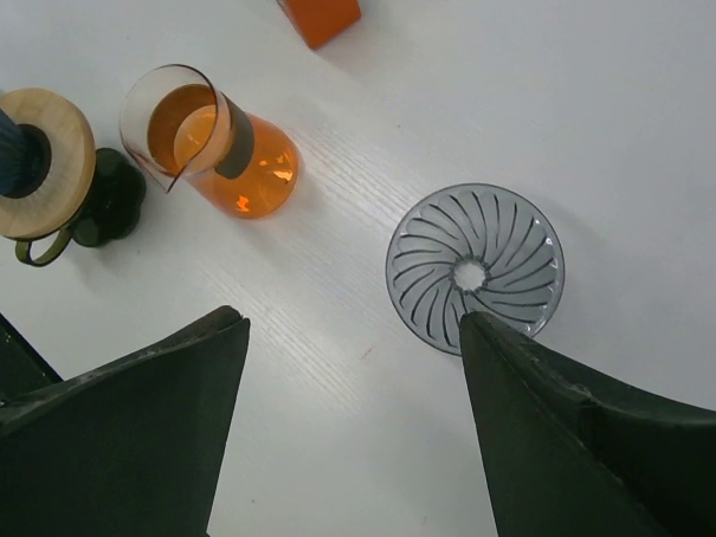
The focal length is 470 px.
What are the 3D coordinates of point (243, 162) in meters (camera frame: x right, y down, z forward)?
(-0.082, -0.076, 0.332)

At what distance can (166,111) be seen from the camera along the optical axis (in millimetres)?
327

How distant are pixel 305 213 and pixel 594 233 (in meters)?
0.235

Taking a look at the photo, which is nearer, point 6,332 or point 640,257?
point 640,257

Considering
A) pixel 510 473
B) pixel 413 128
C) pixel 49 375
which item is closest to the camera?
pixel 510 473

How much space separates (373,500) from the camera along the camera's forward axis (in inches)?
14.75

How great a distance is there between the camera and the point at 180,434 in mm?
97

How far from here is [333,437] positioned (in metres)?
0.386

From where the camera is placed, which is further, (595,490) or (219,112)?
(219,112)

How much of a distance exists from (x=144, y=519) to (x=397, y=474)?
0.321 meters

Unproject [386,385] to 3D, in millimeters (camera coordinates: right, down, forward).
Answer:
(23, 95, 380)

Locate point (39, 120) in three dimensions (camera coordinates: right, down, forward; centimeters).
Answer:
(-25.0, -11.7, 36.0)

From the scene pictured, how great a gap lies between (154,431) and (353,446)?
320mm

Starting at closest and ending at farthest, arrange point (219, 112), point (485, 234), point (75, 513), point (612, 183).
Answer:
point (75, 513) < point (219, 112) < point (485, 234) < point (612, 183)

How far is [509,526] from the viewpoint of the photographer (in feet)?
0.343

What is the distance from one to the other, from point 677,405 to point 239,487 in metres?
0.396

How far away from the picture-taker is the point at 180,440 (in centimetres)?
9.7

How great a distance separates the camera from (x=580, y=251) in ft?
1.172

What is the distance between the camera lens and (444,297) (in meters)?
0.338

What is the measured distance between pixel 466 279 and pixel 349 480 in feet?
0.619

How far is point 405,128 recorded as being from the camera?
0.394m

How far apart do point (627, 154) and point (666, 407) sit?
0.345 metres

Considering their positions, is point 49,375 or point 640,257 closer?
point 640,257
